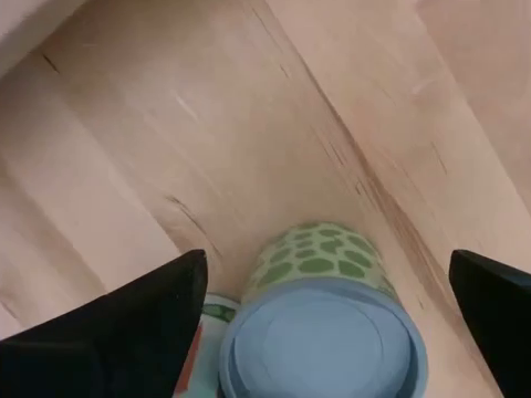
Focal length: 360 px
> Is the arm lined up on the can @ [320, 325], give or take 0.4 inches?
No.
